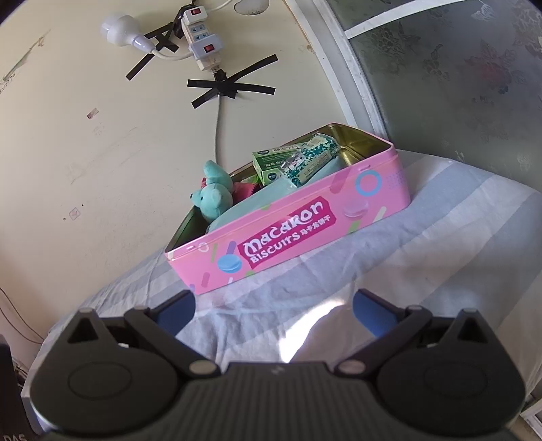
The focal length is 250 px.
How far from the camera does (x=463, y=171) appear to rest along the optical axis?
247 mm

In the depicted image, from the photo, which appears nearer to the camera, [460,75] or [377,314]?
[377,314]

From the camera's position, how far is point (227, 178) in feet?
1.44

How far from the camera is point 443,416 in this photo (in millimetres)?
33

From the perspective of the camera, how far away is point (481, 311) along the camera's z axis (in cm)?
12.8

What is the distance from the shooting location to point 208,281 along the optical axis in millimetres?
296

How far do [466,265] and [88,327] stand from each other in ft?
0.80

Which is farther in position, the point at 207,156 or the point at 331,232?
the point at 207,156

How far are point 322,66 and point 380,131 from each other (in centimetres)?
22.4

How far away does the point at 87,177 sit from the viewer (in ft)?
1.56

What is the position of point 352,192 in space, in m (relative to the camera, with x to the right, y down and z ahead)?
(0.075, -0.041, 0.243)

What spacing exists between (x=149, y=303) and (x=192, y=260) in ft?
0.51

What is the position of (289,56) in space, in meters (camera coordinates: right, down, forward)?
(0.028, -0.434, 0.506)

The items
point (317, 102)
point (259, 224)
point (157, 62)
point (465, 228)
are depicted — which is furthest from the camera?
point (317, 102)

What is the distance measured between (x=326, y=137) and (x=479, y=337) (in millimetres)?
276

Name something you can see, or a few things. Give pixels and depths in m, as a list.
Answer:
- teal plush bear (212,198): 0.389 m
- pink biscuit tin (295,224): 0.259 m

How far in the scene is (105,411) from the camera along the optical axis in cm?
3.4

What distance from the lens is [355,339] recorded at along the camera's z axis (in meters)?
0.17
